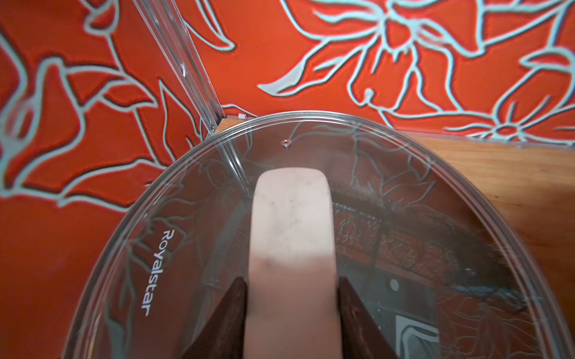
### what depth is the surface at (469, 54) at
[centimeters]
Close to 26.1 centimeters.

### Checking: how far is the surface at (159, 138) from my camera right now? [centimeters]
34.9 centimeters, roughly.

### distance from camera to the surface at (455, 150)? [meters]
Roughly 0.323 meters.

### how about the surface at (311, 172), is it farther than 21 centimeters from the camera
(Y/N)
N

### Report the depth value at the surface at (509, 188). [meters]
It's 0.278 meters away.

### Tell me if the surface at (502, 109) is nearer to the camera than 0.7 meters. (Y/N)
Y

